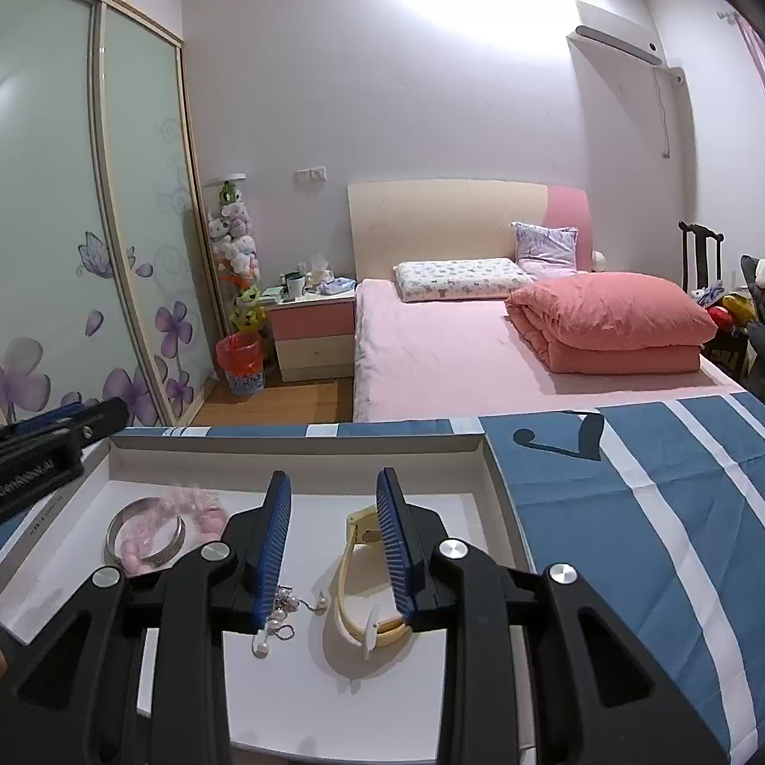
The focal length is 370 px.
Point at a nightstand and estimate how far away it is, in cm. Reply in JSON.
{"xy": [312, 330], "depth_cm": 189.4}
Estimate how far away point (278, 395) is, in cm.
194.6
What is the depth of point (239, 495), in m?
0.266
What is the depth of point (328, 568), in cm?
20.2
